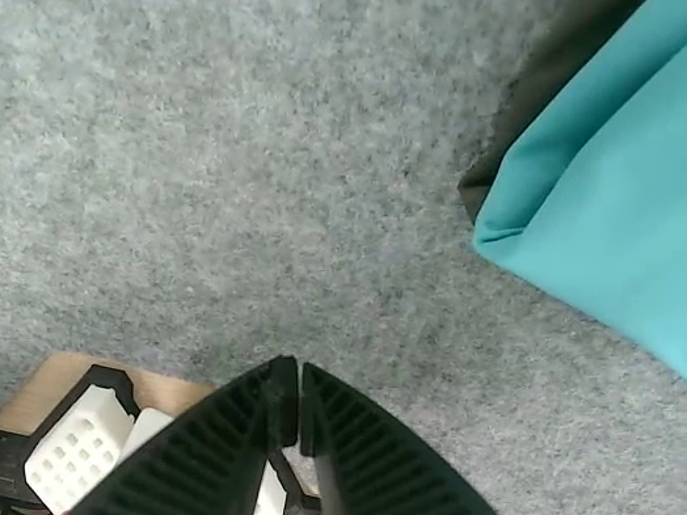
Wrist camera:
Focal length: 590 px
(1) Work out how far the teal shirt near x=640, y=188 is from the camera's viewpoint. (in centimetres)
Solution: The image puts the teal shirt near x=640, y=188 at a depth of 14.7 cm.
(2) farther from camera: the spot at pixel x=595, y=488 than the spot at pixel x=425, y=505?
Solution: Yes.
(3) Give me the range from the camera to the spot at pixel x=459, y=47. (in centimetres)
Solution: The estimated depth of the spot at pixel x=459, y=47 from the camera is 16.8 cm.
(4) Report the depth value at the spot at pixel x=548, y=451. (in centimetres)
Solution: In camera coordinates, the spot at pixel x=548, y=451 has a depth of 23.6 cm.
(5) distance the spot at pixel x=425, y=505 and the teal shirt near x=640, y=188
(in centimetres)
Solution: The spot at pixel x=425, y=505 and the teal shirt near x=640, y=188 sit about 10.0 cm from each other.
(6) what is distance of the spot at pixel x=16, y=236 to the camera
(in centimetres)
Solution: From the lens, the spot at pixel x=16, y=236 is about 20.8 cm away.
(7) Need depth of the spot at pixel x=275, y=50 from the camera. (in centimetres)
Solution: The depth of the spot at pixel x=275, y=50 is 17.2 cm.
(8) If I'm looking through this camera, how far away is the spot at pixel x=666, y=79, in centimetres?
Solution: The distance between the lens and the spot at pixel x=666, y=79 is 13.4 cm.
